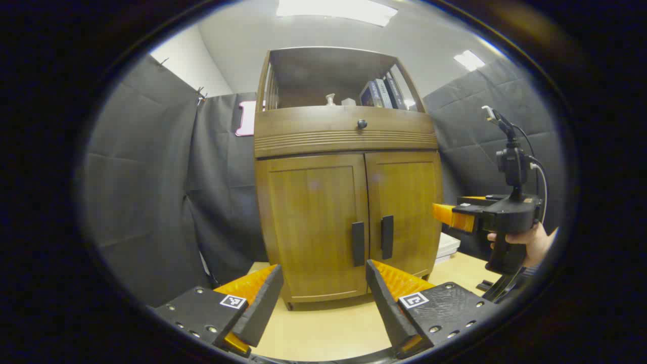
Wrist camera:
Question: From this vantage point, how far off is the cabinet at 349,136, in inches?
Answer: 19.9 in.

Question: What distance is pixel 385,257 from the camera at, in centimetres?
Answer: 48.3 cm.

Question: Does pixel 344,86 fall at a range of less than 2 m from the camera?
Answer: Yep.

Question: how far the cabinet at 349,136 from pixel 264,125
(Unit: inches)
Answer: 11.3 in.

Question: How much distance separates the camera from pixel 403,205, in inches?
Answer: 20.0 in.

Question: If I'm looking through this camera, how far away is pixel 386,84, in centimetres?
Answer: 65.1 cm.

